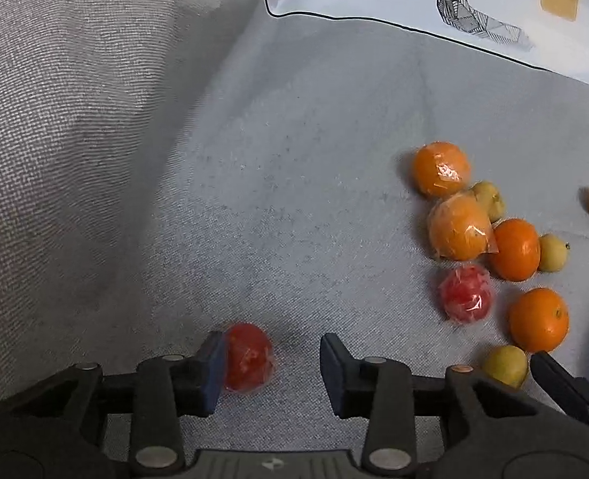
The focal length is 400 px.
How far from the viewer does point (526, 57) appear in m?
0.356

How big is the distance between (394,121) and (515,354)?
0.185 m

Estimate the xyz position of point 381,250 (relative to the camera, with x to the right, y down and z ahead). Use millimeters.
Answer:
(52, 6, 236)

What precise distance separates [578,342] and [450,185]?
143 mm

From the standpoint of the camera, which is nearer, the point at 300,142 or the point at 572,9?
the point at 300,142

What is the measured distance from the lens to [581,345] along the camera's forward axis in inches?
8.42

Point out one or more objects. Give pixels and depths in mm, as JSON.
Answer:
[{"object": "wrapped red fruit", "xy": [247, 355], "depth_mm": 180}]

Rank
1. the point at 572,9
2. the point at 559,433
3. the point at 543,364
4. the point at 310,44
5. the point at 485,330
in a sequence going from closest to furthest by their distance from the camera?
the point at 559,433 → the point at 543,364 → the point at 485,330 → the point at 310,44 → the point at 572,9

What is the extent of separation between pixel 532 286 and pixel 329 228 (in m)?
0.144

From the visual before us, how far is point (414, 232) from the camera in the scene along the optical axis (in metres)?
0.243

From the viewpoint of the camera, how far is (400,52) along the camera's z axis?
0.327 meters

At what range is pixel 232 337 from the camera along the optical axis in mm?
185

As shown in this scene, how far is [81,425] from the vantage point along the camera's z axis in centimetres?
6.4

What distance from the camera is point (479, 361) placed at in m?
0.207

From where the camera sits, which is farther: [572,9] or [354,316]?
[572,9]

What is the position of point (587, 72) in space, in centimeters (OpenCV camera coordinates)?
(36.5, -20.7, 36.3)

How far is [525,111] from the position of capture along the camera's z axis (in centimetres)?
31.1

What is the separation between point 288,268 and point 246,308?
3.3cm
